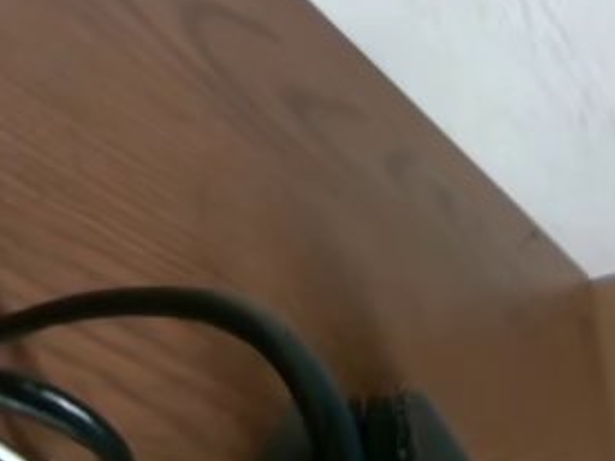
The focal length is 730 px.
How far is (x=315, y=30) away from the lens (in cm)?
57.1

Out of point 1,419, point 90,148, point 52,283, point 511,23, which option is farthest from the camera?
point 511,23

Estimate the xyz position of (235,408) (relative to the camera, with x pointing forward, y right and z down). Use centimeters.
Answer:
(40.1, -3.8, 9.5)

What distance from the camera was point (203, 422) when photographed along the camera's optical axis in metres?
0.381

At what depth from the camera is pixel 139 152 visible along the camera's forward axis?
388 millimetres

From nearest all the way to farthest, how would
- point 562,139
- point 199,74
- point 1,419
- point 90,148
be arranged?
1. point 1,419
2. point 90,148
3. point 199,74
4. point 562,139

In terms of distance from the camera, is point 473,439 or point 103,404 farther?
point 473,439

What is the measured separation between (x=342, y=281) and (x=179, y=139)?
16.4 cm

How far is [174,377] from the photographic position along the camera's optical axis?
0.373m

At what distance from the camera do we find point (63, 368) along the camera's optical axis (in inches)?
12.71

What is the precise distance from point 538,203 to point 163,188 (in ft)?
1.941

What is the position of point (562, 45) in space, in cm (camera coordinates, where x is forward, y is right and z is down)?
(61.7, 22.7, -16.4)

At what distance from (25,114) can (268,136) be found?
0.181 metres

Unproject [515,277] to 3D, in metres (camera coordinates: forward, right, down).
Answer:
(0.803, 0.235, 0.052)

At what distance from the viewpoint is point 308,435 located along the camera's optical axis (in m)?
0.079

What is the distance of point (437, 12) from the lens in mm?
585

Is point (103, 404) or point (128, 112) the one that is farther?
point (128, 112)

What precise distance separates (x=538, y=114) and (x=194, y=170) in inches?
16.62

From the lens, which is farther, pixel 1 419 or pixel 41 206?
pixel 41 206

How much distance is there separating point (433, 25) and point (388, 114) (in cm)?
8.8

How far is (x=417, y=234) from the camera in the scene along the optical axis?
24.81 inches

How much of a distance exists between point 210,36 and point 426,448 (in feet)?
1.369

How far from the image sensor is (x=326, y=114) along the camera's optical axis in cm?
55.1
